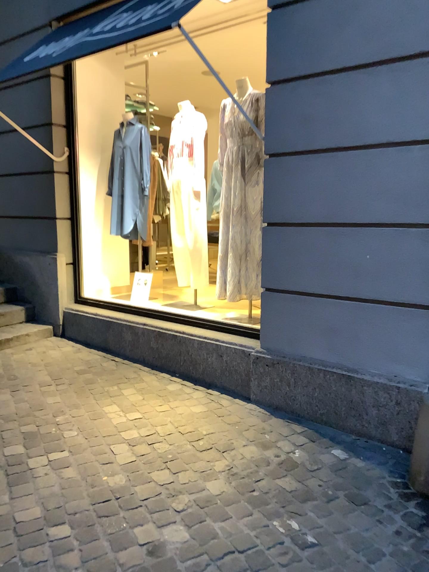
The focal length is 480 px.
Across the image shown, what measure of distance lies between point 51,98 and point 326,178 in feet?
9.12

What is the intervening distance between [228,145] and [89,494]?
2.48m

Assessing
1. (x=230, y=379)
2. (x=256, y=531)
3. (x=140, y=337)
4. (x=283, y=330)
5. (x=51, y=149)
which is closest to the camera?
(x=256, y=531)

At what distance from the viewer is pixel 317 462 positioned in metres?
2.34

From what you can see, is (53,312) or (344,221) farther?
(53,312)

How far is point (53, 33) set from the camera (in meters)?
3.87

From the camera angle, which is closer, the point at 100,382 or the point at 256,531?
the point at 256,531

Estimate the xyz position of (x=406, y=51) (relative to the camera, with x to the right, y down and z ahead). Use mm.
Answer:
(936, -1107, 2311)

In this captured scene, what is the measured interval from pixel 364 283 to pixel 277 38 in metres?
1.47

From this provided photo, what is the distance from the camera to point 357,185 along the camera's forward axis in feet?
8.33

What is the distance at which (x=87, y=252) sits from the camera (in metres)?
4.53

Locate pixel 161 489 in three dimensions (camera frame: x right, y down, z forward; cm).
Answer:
(-23, 92, 209)

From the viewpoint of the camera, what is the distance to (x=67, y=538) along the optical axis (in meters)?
1.78

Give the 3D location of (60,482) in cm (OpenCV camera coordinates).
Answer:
(-68, 90, 212)

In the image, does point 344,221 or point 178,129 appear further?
point 178,129

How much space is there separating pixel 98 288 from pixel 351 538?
11.3ft

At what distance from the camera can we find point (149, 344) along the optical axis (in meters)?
3.67

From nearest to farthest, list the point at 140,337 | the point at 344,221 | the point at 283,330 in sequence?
the point at 344,221 → the point at 283,330 → the point at 140,337

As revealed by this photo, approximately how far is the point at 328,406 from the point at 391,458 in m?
0.46

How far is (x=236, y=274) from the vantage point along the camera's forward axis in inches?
141

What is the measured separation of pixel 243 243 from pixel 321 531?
2.11 meters

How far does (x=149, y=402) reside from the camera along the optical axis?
2980mm

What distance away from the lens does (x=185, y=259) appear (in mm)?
4070
